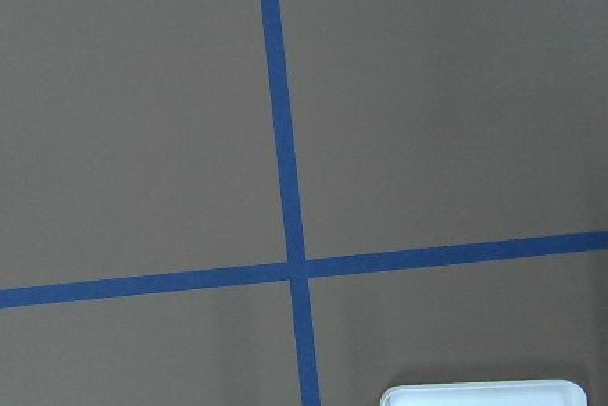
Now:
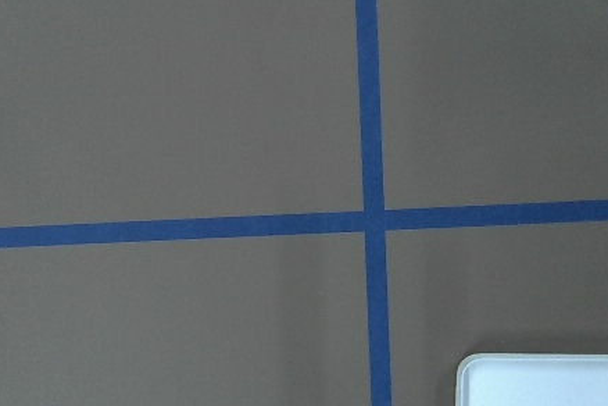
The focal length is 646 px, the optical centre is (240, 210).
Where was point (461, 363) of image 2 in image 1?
[383, 395]
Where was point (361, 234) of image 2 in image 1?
[286, 282]
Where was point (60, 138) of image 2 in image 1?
[15, 211]
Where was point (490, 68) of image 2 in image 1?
[390, 130]
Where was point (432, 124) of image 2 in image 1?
[343, 182]
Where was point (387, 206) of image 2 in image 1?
[308, 256]
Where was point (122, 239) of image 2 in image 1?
[74, 298]
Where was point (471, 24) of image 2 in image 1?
[371, 92]
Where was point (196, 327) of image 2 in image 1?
[143, 374]
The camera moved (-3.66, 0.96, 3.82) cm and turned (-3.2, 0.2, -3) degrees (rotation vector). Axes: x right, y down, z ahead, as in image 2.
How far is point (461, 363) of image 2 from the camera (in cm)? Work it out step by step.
In image 1: (383, 395)
Lens distortion: small
With the camera's turn undone = (383, 395) rotated by (3.2, -0.2, 3) degrees = (370, 363)
Disparity in x = 370 - 461 = -91 px
Pixels from centre = 370 - 240 = 130 px
Depth = (focal length * move right - pixels from centre * move ahead) / disparity = (646 * (-3.66) - 130 * 3.82) / (-91) = (-2364.36 - 496.6) / (-91) = -2860.96 / (-91) = 31.4 cm
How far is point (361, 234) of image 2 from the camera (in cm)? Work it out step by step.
In image 1: (286, 282)
Lens distortion: small
With the camera's turn undone = (286, 282) rotated by (3.2, -0.2, 3) degrees = (281, 248)
Disparity in x = 281 - 361 = -80 px
Pixels from centre = 281 - 240 = 41 px
Depth = (focal length * move right - pixels from centre * move ahead) / disparity = (646 * (-3.66) - 41 * 3.82) / (-80) = (-2364.36 - 156.62) / (-80) = -2520.98 / (-80) = 31.5 cm
